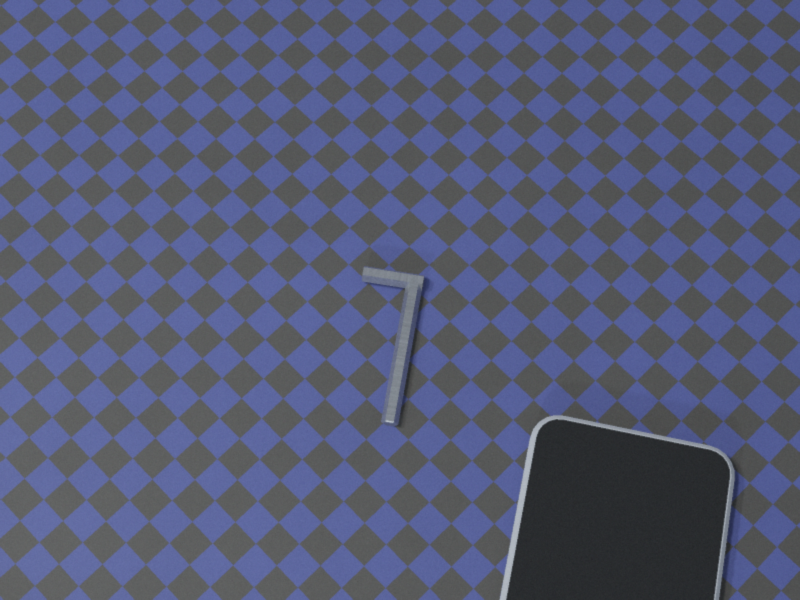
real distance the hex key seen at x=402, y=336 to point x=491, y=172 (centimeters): 8.1
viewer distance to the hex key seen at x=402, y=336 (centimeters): 53.1
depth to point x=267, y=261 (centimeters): 54.9
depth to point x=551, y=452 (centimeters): 51.2
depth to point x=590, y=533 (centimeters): 50.1
